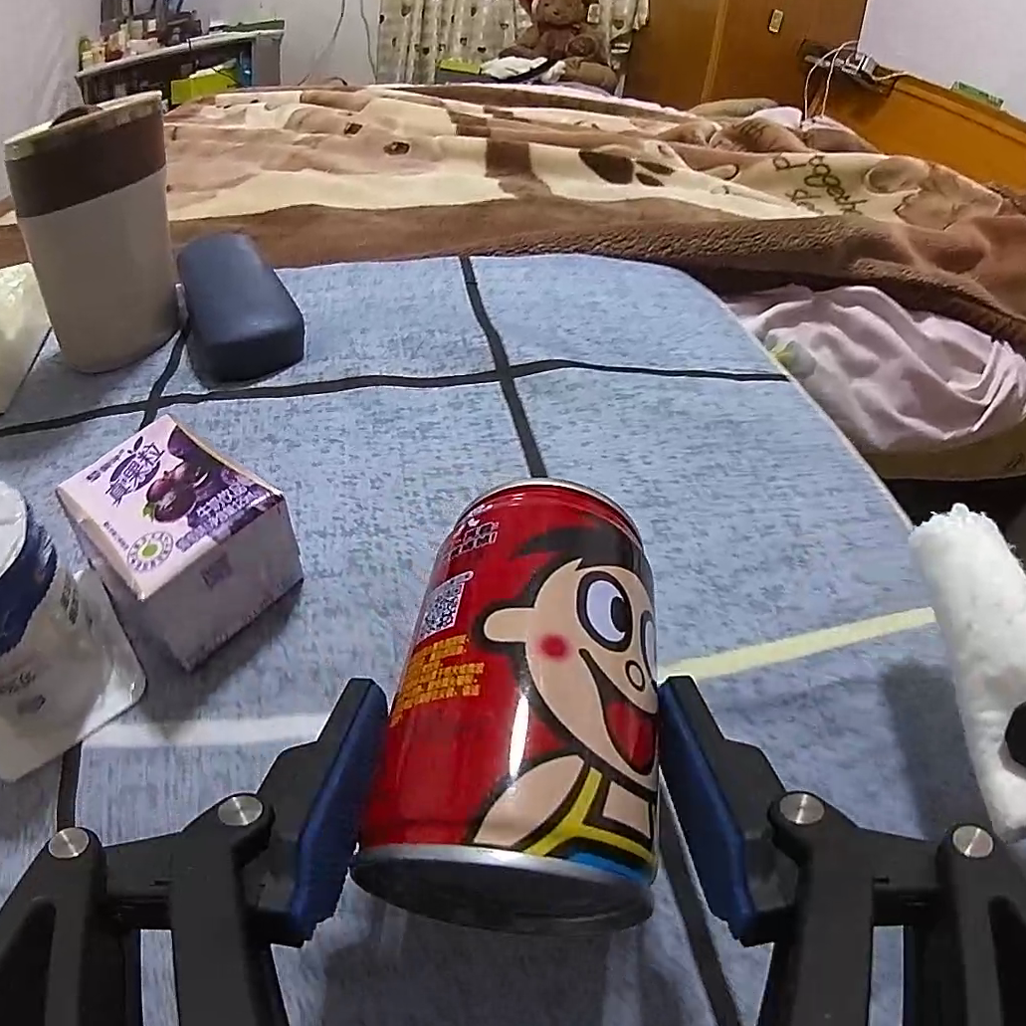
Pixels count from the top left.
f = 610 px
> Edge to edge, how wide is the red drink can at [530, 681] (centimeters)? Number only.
4.7
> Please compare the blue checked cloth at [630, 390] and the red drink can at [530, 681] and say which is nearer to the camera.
red drink can
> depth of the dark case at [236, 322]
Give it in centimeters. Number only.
25.1
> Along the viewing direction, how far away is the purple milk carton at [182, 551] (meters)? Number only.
0.140
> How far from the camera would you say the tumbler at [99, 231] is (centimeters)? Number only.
20.8
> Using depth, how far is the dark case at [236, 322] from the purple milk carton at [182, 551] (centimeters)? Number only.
15.8
